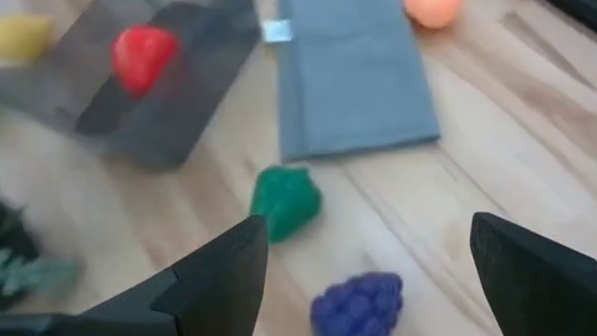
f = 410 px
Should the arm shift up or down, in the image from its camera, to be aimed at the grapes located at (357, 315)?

Down.

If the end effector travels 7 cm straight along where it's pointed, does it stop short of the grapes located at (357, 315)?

Yes.

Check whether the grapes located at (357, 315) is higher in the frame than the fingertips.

No.

